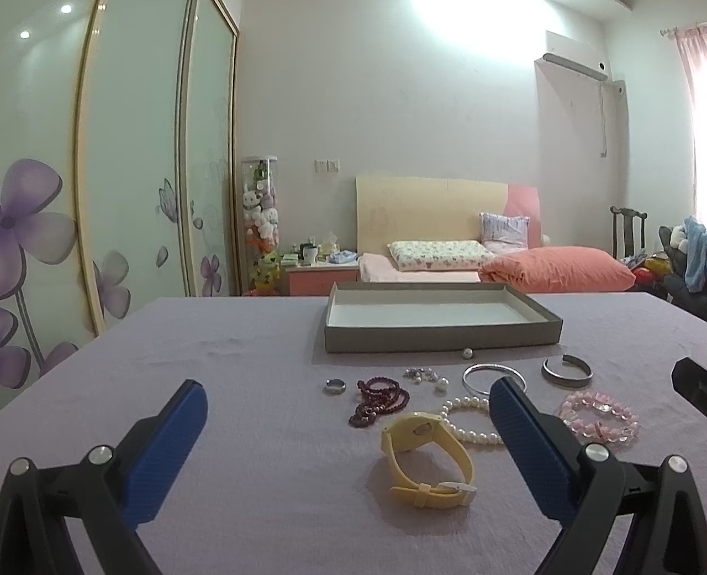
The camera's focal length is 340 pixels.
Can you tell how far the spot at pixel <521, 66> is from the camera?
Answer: Relative to the camera, the spot at pixel <521, 66> sits at a depth of 84.4 inches.
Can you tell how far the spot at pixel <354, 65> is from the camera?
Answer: Relative to the camera, the spot at pixel <354, 65> sits at a depth of 83.6 inches.
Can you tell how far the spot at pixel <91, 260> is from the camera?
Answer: Relative to the camera, the spot at pixel <91, 260> sits at a depth of 30.1 inches.
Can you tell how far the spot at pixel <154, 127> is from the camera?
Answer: Relative to the camera, the spot at pixel <154, 127> sits at a depth of 45.2 inches.
